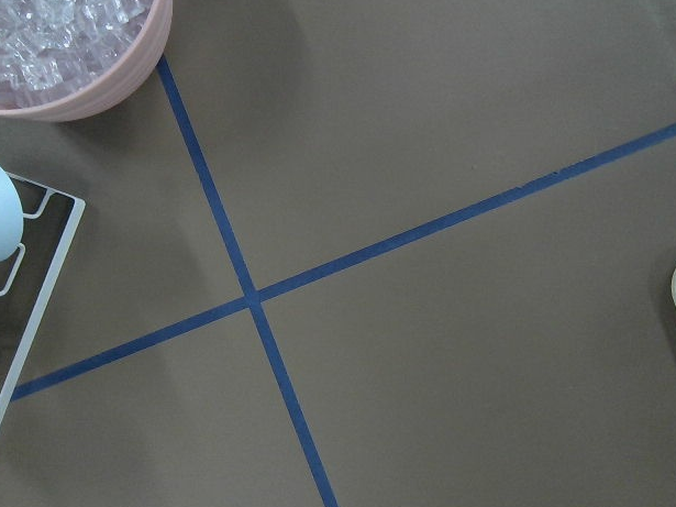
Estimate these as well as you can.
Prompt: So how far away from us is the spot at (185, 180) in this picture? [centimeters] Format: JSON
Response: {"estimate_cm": 41.4}

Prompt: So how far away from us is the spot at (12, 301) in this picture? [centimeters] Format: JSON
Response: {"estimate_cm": 40.1}

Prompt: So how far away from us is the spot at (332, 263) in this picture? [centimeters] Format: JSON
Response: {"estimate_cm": 40.8}

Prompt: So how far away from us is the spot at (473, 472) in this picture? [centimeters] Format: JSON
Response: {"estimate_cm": 39.5}

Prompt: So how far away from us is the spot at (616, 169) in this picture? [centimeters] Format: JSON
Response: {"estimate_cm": 41.0}

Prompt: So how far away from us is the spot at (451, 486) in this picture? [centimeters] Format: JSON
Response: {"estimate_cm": 39.4}

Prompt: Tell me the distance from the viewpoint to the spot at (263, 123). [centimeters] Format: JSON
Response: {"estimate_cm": 41.6}

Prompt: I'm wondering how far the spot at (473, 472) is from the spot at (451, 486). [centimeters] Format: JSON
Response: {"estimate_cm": 2.0}

